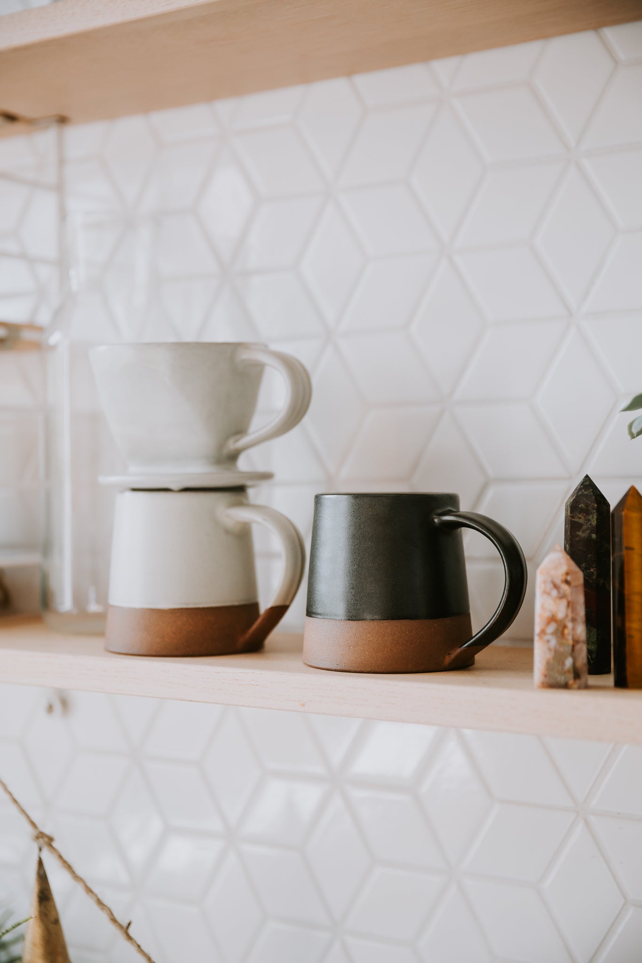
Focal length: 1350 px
Q1. What length does the mug rim @ <388, 495> have, in centimeters? Just the number.
A1. 7.8

Q2. What length does the glass carafe have, in centimeters? Just the number.
A2. 27.7

Q3. Would a ruler show the dark gray mug @ <400, 584> as wider than 7.1 cm? Reply YES or NO.
A3. YES

